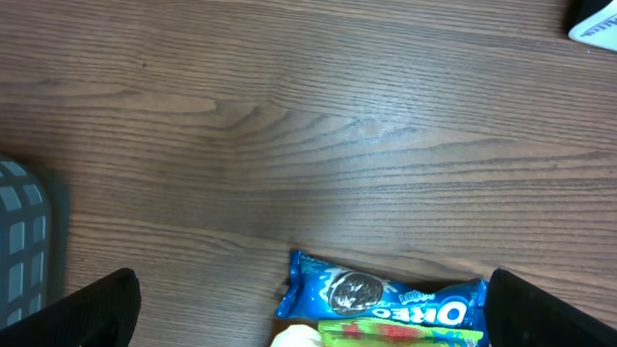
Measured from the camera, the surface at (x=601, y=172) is 0.311 metres away.
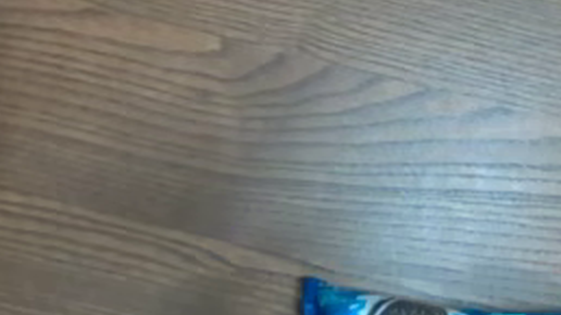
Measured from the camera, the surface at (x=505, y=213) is 0.431 metres away.
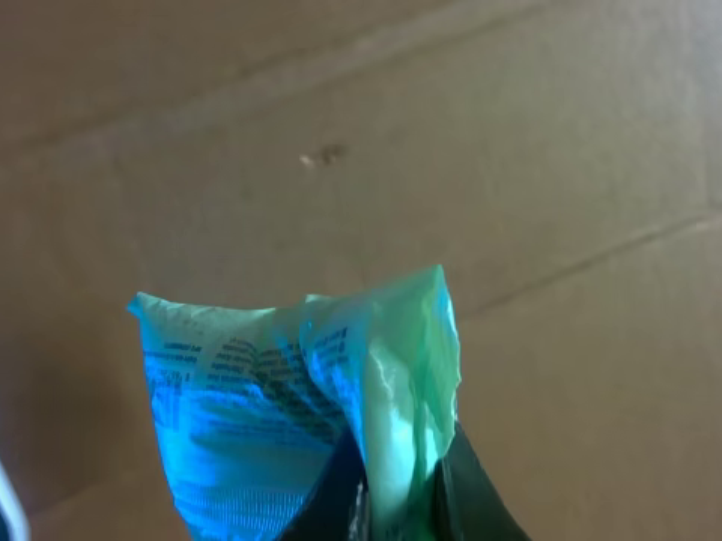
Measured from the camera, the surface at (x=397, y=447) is 0.077 metres away.
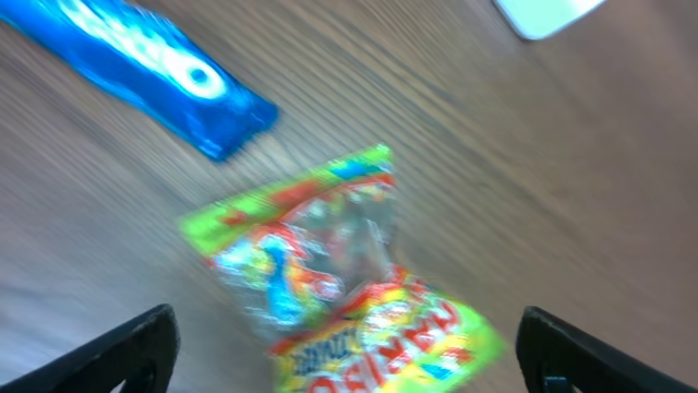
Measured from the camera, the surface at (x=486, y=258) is 0.286 metres away.
